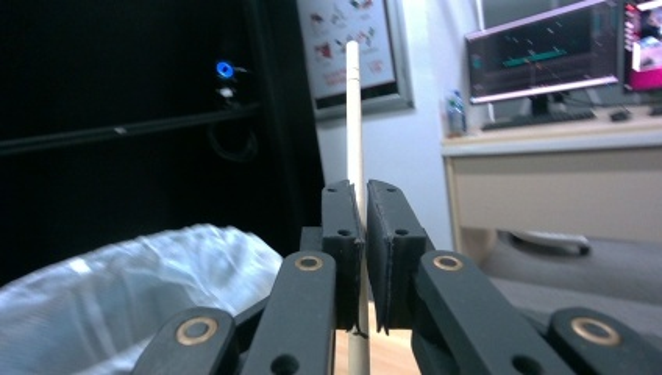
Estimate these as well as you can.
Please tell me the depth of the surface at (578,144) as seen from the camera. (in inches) About 46.8 in
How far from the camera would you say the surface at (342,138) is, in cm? About 183.5 cm
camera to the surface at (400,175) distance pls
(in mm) About 1685 mm
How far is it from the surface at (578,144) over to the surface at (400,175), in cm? About 73.1 cm
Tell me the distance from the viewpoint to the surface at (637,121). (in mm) About 1139 mm
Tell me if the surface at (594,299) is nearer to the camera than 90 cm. No
